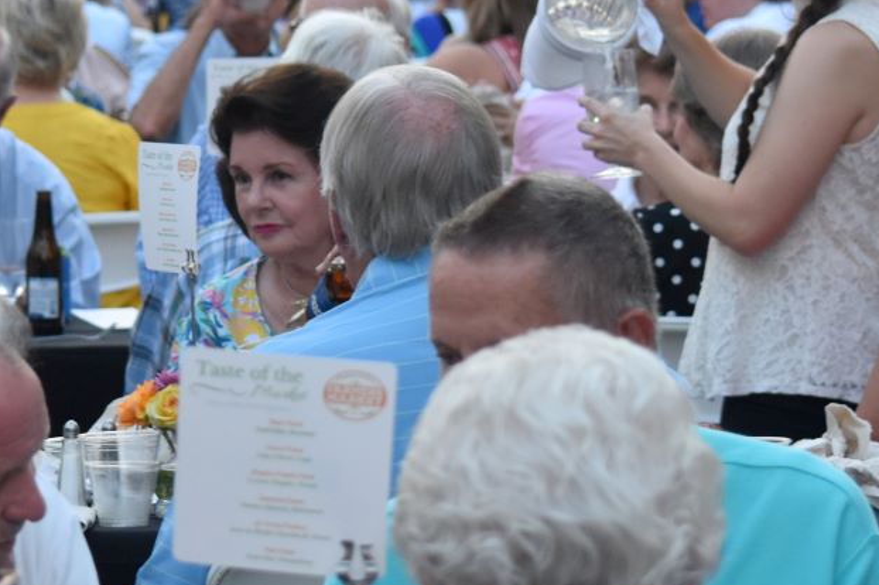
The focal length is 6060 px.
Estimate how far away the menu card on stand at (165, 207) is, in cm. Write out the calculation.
Edge pixels: (168, 143), (168, 273)
True size ≈ 26.4 cm
Size in pixels = 273 - 143 = 130 px
Depth = focal length × true size / size in pixels = 6060 × 26.4 / 130 = 1230.6 cm
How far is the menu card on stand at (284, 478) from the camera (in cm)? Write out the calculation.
Edge pixels: (284, 356), (284, 574)
True size ≈ 22.4 cm
Size in pixels = 574 - 356 = 218 px
Depth = focal length × true size / size in pixels = 6060 × 22.4 / 218 = 622.7 cm
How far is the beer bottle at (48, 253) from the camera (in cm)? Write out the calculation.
Edge pixels: (46, 189), (45, 334)
True size ≈ 35.8 cm
Size in pixels = √((46 - 45)² + (334 - 189)²) = 145 px
Depth = focal length × true size / size in pixels = 6060 × 35.8 / 145 = 1496.2 cm
